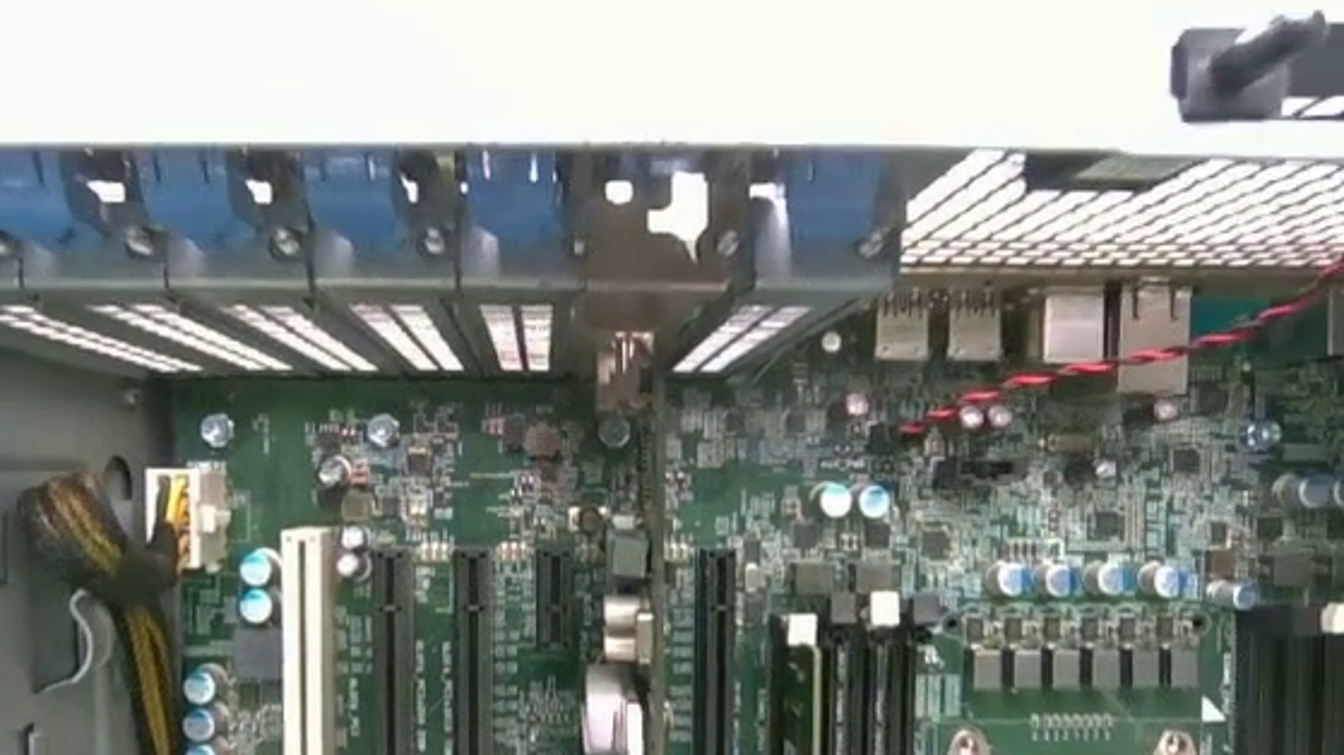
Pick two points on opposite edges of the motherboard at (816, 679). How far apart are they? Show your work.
Real size: about 27.3 cm
Edge pixels: (188, 751), (1239, 632)
Apparent size = sqrt((1239 - 188)^2 + (751 - 632)^2) = 1058 px
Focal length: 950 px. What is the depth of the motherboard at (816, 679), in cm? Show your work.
Depth = focal length * real size / apparent size = 950 * 27.3 / 1058 = 24.5 cm
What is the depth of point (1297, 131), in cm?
9.4
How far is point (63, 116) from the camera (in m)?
0.09
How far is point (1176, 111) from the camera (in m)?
0.09
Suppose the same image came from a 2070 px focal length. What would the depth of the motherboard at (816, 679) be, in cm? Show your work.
Depth = focal length * real size / apparent size = 2070 * 27.3 / 1058 = 53.4 cm
